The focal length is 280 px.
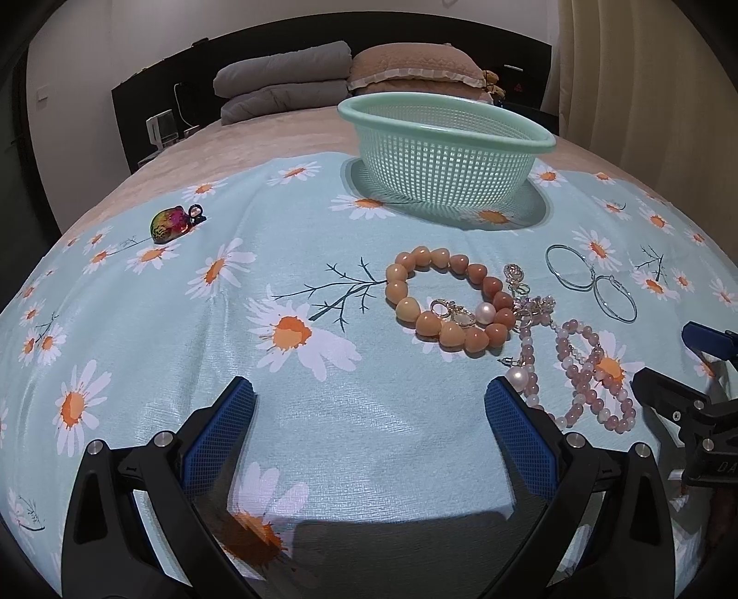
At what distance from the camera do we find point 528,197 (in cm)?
24.9

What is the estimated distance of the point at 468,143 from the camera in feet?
0.51

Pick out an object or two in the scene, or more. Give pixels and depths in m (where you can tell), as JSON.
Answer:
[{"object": "mint-green mesh basket", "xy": [445, 152]}, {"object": "iridescent clip", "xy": [172, 225], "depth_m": 0.218}, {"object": "pink bead necklace", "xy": [586, 373]}, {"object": "pearl earring", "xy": [517, 379]}, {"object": "orange bead bracelet", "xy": [450, 304]}, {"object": "cloth", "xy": [231, 369]}]

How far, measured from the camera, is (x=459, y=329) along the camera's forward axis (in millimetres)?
128

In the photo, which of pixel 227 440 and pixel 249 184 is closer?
pixel 227 440

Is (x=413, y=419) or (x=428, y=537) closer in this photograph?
(x=428, y=537)

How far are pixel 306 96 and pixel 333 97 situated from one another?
12.1 centimetres

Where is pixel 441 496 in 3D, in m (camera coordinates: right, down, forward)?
(0.025, 0.068, 0.079)

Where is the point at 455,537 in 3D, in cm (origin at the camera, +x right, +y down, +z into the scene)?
(2.9, 7.9, 6.7)

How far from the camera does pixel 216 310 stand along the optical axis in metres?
0.14

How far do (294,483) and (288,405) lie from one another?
0.110ft

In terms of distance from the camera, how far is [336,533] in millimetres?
69

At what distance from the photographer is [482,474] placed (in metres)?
0.08

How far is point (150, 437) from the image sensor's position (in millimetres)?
87

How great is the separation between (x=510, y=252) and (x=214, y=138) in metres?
0.89

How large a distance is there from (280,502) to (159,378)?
0.09 meters

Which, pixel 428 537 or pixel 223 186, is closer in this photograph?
pixel 428 537

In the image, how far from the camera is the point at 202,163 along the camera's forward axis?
42.0 centimetres
